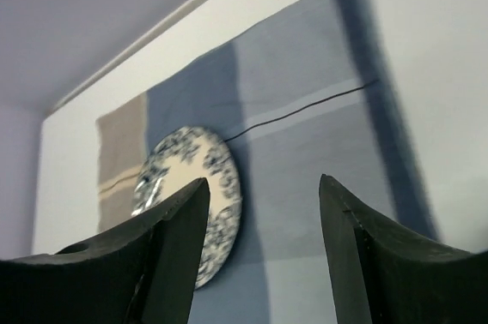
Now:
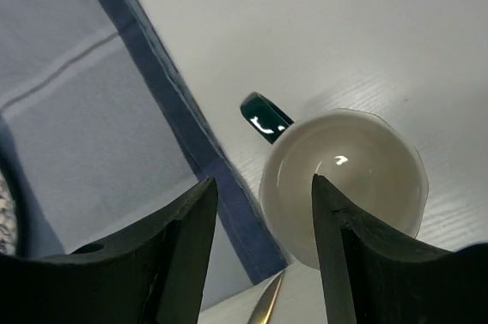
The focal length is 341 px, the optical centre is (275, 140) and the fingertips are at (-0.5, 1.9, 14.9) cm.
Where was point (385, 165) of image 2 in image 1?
out of view
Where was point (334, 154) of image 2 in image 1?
out of view
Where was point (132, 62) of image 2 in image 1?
[366, 117]
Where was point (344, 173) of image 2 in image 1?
out of view
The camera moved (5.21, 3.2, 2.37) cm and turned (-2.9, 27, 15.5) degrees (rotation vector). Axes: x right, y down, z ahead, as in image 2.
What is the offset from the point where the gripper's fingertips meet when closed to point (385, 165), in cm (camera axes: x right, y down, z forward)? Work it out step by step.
Match in image 1: out of view, so can't triangulate
Depth by eye ≈ 17.1 cm
Right of the camera = (x − centre x) × depth / focal length = (385 − 275) × 17.1 / 341 = 5.5 cm
Down from the camera = (y − centre y) × depth / focal length = (165 − 140) × 17.1 / 341 = 1.3 cm
From the fingertips = (right, down, depth) − fingertips = (5.5, 1.3, 17.1) − (-0.5, 1.9, 14.9) = (6.0, -0.6, 2.2) cm
Would closing now pinch that exact spot? no
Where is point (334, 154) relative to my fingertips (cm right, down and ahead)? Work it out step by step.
Match in image 1: out of view, so can't triangulate
Depth by eye ≈ 17.7 cm
Right of the camera = (x − centre x) × depth / focal length = (334 − 275) × 17.7 / 341 = 3.1 cm
Down from the camera = (y − centre y) × depth / focal length = (154 − 140) × 17.7 / 341 = 0.7 cm
From the fingertips = (right, down, depth) − fingertips = (3.1, 0.7, 17.7) − (-0.5, 1.9, 14.9) = (3.6, -1.2, 2.8) cm
Would closing now pinch that exact spot? no
